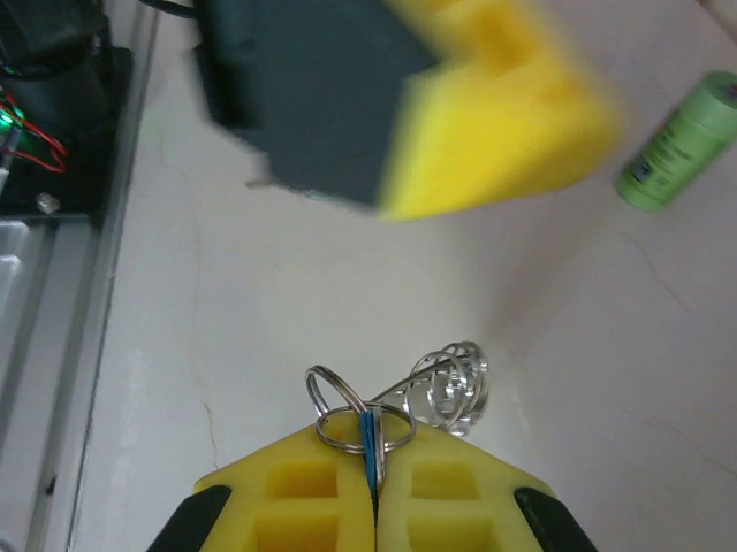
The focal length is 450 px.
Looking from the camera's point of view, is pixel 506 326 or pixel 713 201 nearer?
pixel 506 326

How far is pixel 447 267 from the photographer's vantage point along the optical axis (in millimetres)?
344

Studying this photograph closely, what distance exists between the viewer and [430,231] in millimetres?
360

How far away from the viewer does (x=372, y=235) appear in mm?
351

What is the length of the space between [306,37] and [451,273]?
0.288 meters

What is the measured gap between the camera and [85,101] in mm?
324

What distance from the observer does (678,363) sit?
0.324 metres

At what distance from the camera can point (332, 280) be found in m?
0.326

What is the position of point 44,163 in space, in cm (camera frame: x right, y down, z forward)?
(-23.7, -8.3, 33.0)

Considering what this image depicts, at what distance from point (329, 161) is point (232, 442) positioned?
8.89 inches

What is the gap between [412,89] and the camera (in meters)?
0.061

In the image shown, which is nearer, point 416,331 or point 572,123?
point 572,123

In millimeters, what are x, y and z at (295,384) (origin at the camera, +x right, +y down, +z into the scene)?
(-44, 68, 283)

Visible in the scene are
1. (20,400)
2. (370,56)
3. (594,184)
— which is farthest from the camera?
(594,184)

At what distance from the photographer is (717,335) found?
0.340 metres

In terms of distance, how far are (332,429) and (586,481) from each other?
0.843 ft

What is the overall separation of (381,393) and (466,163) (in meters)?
0.229
